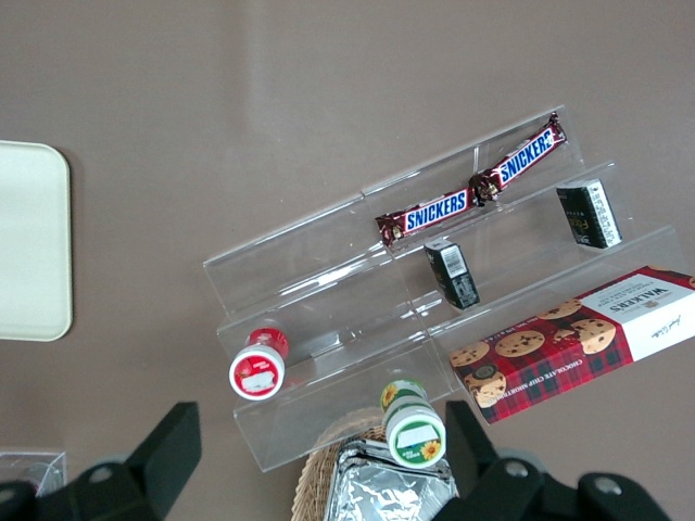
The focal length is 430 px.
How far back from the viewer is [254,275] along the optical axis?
0.578 meters

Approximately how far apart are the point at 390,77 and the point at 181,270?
0.374 metres

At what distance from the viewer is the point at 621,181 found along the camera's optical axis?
1.918 feet

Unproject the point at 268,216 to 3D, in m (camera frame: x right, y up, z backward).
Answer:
(-0.113, 0.054, -0.571)

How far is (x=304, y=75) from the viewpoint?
55.3 centimetres

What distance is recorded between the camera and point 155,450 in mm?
114

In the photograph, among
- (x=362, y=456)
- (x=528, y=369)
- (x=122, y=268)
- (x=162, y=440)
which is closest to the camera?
(x=162, y=440)

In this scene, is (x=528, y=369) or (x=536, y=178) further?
(x=536, y=178)

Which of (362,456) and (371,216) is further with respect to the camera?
(371,216)

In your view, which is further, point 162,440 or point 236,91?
point 236,91

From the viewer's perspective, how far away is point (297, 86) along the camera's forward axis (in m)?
0.554

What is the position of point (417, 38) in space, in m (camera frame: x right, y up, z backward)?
(0.081, 0.281, -0.555)

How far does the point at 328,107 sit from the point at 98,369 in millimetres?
467

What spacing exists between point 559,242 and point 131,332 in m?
0.596

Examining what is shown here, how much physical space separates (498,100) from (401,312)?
31.1 cm

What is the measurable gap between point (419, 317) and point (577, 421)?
28.5 centimetres

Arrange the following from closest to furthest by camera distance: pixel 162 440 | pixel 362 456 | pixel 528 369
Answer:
pixel 162 440, pixel 528 369, pixel 362 456

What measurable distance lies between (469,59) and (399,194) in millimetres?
197

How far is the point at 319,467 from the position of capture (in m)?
0.566

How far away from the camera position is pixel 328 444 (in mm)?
508

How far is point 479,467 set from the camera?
10.6cm

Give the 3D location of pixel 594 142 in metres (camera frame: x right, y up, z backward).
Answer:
(0.325, 0.155, -0.586)

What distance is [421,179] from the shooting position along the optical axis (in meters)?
0.575
